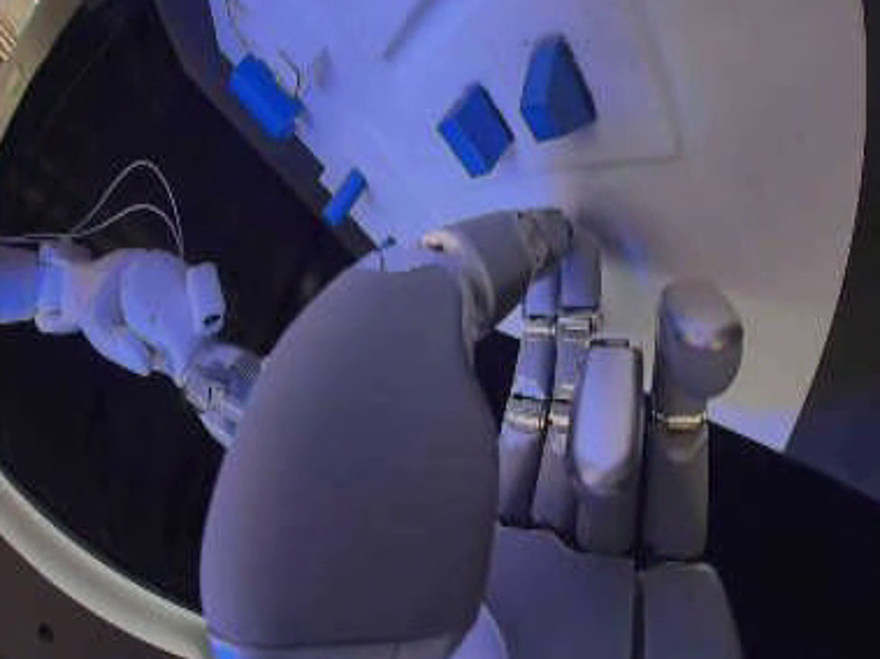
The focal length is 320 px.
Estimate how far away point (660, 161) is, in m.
0.079
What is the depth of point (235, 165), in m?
0.571
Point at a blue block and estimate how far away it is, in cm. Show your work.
Pixel: (556, 98)
Edges: (533, 52), (570, 134)
Apparent size = √((570 − 533)² + (134 − 52)²) = 90 px
Physical size ≈ 2.1 cm
Distance = focal length × physical size / apparent size = 320 × 2.1 / 90 = 7.5 cm
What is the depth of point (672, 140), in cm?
6.8
